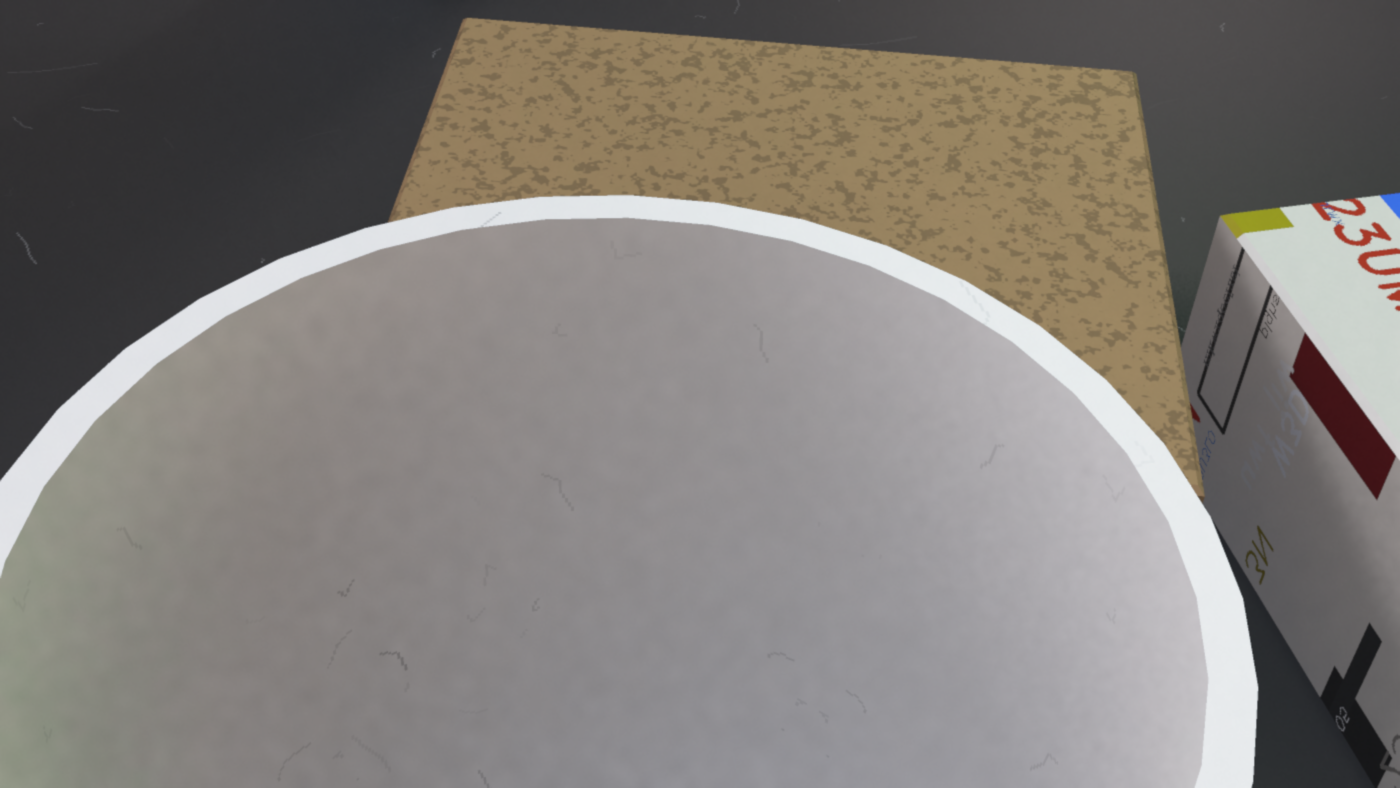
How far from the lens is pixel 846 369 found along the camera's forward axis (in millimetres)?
143

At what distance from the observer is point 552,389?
15.0 centimetres

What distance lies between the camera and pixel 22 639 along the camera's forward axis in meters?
0.113

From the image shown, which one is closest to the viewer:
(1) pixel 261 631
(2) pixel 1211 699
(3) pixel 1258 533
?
(2) pixel 1211 699

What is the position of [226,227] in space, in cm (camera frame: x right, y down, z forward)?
(-7.8, -2.7, 28.8)

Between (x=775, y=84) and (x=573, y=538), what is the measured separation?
3.82 inches

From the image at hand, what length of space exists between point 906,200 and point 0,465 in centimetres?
13.2

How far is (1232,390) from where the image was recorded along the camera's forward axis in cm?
23.6

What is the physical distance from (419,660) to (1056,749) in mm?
59

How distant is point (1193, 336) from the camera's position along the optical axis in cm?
24.5

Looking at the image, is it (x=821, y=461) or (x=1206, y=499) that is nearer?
(x=821, y=461)

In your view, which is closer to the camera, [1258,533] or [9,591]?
[9,591]

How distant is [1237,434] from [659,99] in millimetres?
90

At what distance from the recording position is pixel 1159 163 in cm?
31.1

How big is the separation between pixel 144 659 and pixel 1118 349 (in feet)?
0.376

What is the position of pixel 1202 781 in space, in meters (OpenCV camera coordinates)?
(0.030, 0.023, 0.103)

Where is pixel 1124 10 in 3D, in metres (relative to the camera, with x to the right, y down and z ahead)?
(0.085, -0.076, 0.349)

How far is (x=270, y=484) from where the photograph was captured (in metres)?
0.140

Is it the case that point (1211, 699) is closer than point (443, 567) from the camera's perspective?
Yes

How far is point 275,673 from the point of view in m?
0.148

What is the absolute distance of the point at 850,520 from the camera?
15.1 centimetres

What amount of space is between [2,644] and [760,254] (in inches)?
2.50

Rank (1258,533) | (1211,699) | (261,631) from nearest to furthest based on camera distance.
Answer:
1. (1211,699)
2. (261,631)
3. (1258,533)
